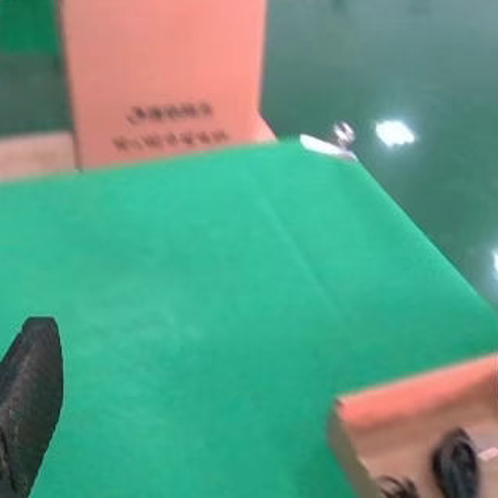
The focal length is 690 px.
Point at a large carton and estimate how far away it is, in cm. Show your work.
Pixel: (160, 35)
Endpoints: (62, 42), (264, 42)
Apparent span = 264 − 62 = 202 px
Real span ≈ 42.6 cm
Depth = focal length × real span / apparent span = 690 × 42.6 / 202 = 145.5 cm
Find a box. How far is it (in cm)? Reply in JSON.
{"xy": [421, 391], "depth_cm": 57.7}
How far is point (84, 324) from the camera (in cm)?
67.1
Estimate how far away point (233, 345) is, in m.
0.659
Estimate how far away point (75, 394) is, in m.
0.606
